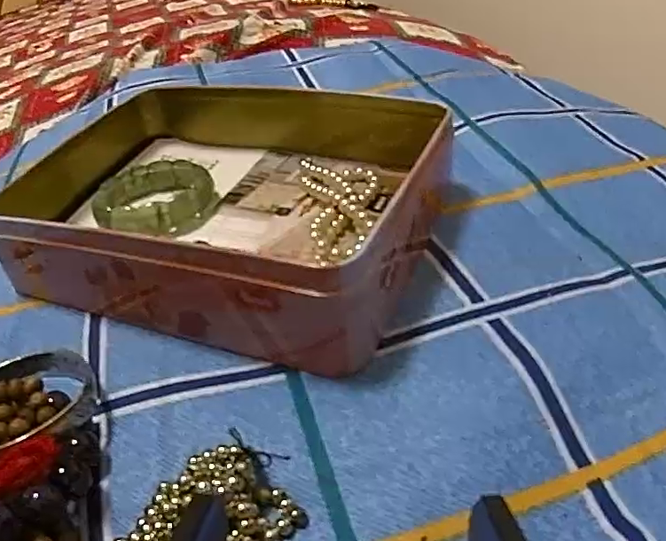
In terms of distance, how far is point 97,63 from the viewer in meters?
0.561

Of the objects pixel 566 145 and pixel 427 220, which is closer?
pixel 427 220

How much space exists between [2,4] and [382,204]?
2262 millimetres

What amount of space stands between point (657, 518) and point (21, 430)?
20.2 centimetres

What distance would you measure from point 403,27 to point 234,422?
579 millimetres

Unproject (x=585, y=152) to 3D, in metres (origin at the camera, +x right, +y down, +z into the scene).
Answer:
(0.150, -0.076, 0.298)

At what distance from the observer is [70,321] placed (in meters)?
0.224

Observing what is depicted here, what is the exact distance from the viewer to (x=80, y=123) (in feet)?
1.276

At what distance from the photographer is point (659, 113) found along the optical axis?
1141 mm

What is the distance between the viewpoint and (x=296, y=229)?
0.859 feet

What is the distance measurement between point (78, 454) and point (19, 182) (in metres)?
0.168

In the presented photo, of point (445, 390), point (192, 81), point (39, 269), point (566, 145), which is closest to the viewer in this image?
point (445, 390)

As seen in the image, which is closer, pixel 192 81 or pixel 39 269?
pixel 39 269

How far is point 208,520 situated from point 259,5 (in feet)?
2.800

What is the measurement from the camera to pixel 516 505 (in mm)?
140

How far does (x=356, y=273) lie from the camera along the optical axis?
0.168 meters

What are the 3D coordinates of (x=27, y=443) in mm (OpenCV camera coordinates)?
(-92, 48, 137)

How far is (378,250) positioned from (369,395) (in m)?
0.049

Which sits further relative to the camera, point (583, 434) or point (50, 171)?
point (50, 171)

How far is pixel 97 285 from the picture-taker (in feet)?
0.695

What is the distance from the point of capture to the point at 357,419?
17.2cm

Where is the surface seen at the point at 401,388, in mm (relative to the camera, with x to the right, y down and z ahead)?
(23, 40, 181)

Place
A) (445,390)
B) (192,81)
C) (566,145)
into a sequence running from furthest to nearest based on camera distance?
(192,81) > (566,145) > (445,390)
